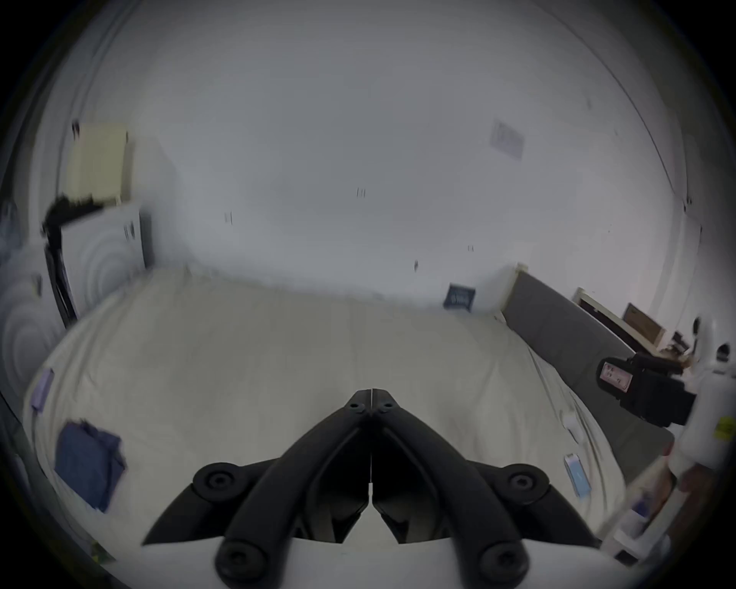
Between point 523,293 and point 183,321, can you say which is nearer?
point 183,321

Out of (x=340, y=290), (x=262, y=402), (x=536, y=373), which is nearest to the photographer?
(x=262, y=402)

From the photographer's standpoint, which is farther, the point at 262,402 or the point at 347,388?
the point at 347,388

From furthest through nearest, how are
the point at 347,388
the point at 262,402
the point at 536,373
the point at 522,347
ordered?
the point at 522,347 → the point at 536,373 → the point at 347,388 → the point at 262,402

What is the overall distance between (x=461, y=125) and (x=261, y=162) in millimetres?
965

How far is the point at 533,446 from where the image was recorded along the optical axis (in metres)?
0.373

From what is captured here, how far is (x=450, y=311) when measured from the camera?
1085mm

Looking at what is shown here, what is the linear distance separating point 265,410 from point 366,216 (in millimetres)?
854

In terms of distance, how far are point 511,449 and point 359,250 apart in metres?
0.962

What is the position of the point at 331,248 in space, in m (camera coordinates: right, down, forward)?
(-0.172, -0.222, 1.003)

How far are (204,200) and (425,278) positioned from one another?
123.2cm

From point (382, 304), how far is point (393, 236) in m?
0.327

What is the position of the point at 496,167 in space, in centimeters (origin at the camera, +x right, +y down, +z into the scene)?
(65.6, -65.4, 86.8)

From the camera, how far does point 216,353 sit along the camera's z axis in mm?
511

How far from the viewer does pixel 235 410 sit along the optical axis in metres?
0.381

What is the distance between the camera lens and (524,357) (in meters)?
0.735

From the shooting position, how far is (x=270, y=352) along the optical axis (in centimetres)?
57.8

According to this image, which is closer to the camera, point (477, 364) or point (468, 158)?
point (477, 364)

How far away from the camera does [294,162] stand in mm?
830

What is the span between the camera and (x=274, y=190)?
2.869 ft

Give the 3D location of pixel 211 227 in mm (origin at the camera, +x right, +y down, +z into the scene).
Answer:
(-818, -356, 913)

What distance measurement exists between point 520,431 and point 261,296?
3.437 feet

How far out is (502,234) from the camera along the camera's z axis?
1.013 metres
